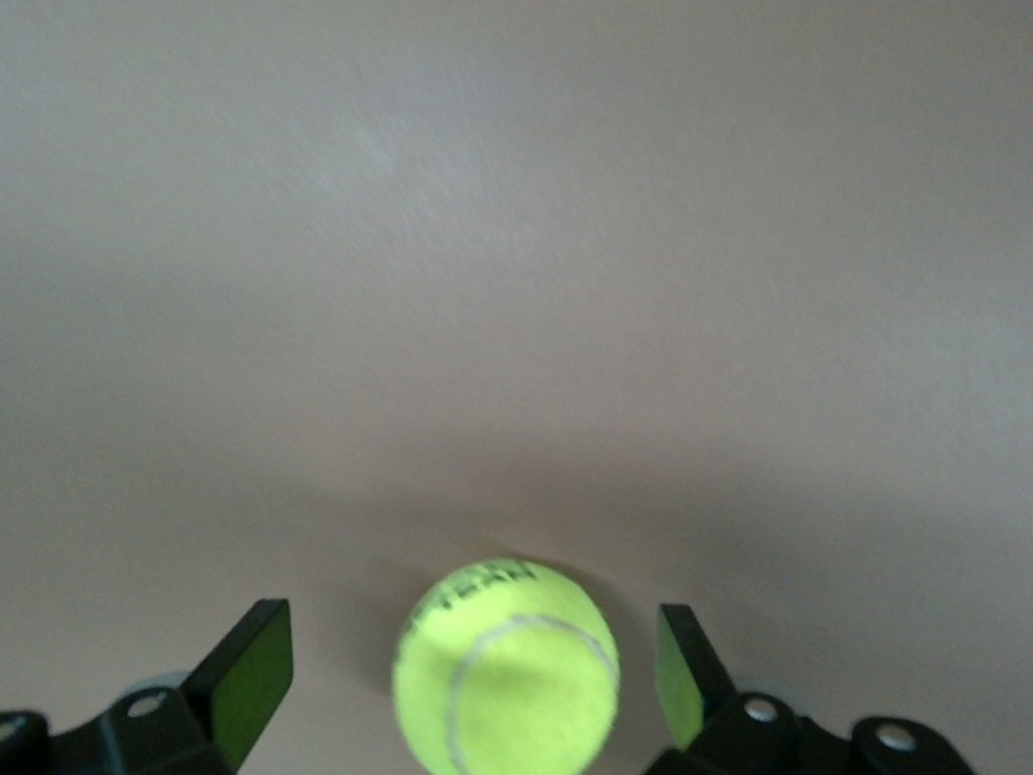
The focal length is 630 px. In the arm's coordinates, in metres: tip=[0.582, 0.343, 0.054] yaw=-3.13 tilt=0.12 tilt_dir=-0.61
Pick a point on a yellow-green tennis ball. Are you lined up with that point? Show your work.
Yellow-green tennis ball: at (507, 662)
Spot straight below the gripper: (492, 581)
Gap right in the image ≈ 0.006 m
Gap up in the image ≈ -0.017 m
Image right, in the arm's axes = (cos(yaw), sin(yaw)) = (cos(-3.13), sin(-3.13)) = (-1.000, -0.012)
Image up, in the arm's axes = (-sin(yaw), cos(yaw)) = (0.012, -1.000)
Move = gap right × image right + gap up × image up = 0.006 × (-1.000, -0.012) + (-0.017) × (0.012, -1.000) = (-0.006, 0.017) m
New position = tip + move = (0.582, 0.343) + (-0.006, 0.017) = (0.576, 0.360) m
Distance to move = √((-0.006)² + 0.017²) = 0.018 m
Lined up (within 0.02 m)? 0.018 < 0.02, so yes
